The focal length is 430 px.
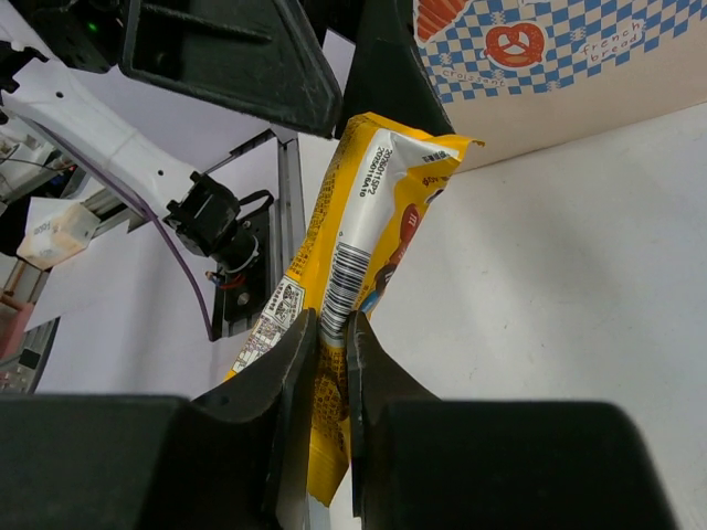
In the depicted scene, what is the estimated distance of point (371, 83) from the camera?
22.0 centimetres

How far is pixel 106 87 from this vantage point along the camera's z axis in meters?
0.718

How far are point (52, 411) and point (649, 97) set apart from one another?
55.5cm

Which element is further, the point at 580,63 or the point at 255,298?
the point at 255,298

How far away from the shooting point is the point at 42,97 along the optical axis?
1.424 feet

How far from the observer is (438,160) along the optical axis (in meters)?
0.135

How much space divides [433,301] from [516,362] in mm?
108

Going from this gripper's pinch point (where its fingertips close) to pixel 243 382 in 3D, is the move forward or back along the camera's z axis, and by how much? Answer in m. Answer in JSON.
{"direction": "back", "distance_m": 0.065}

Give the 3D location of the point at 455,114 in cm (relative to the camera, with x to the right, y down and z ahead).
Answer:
(11.3, -17.5, 48.0)

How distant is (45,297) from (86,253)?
123 mm

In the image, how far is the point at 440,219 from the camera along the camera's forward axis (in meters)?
0.517

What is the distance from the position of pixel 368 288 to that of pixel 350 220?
0.075 ft

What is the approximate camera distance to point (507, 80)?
42.9 centimetres

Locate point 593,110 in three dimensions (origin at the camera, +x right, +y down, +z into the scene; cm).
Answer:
(25.4, -17.0, 45.3)

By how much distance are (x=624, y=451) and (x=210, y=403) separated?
5.9 centimetres

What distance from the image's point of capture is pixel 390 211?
0.137m

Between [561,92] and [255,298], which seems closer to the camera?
[561,92]

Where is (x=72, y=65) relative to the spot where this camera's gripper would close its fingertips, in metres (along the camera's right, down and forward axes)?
(-0.184, -0.156, 0.139)

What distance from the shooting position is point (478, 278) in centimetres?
44.6

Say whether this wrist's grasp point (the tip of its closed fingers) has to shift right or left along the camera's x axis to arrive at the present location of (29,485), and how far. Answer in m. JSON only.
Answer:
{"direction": "left", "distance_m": 0.016}

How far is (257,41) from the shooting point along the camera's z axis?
5.33 inches

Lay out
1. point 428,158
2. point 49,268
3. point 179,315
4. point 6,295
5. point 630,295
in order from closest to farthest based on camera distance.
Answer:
point 428,158 → point 630,295 → point 179,315 → point 49,268 → point 6,295

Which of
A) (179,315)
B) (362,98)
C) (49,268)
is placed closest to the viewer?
(362,98)

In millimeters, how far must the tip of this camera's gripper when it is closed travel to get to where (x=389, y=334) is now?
315

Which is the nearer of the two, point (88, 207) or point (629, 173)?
point (629, 173)

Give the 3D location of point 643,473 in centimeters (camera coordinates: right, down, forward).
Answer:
(2.1, 1.4, 3.1)

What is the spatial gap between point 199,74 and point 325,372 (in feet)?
0.365
